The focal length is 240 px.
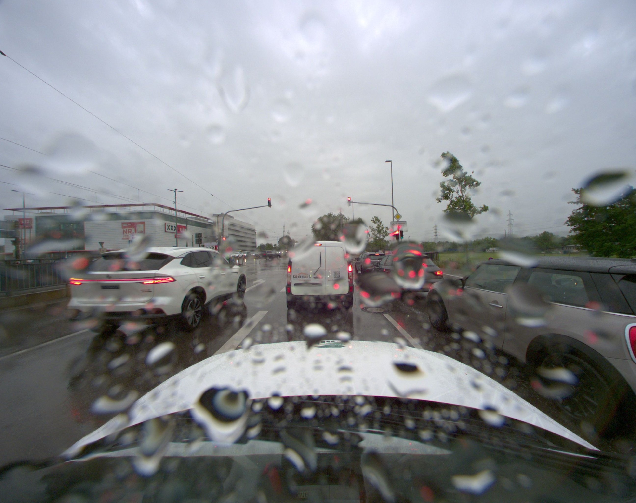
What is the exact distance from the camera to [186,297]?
413 cm

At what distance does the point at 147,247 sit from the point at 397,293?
6532 mm

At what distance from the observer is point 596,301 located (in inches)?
81.6

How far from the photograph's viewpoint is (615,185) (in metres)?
29.3

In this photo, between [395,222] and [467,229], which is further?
[395,222]

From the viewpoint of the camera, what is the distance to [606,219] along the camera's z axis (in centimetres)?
2788

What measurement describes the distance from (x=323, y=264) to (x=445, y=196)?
48.5ft

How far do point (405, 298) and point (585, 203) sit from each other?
3762cm

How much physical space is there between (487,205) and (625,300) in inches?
617

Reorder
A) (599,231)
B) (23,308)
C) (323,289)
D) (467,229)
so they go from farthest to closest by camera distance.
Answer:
(599,231)
(467,229)
(23,308)
(323,289)

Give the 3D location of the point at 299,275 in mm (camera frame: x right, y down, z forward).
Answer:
(-558, 620, 5896)

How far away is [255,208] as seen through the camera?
76.3ft

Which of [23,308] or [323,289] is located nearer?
[323,289]

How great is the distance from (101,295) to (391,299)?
6.67 meters

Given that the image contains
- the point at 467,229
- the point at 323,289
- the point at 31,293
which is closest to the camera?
the point at 323,289

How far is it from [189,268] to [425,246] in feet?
70.7

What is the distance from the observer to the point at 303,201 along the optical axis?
5901 mm

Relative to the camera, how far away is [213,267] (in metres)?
5.87

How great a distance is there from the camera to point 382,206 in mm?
23255

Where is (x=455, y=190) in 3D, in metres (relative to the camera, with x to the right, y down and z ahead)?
(9.18, -4.04, 16.48)

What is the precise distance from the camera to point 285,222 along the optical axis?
5809mm

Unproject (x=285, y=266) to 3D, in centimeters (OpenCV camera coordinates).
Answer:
(-93, 40, 592)
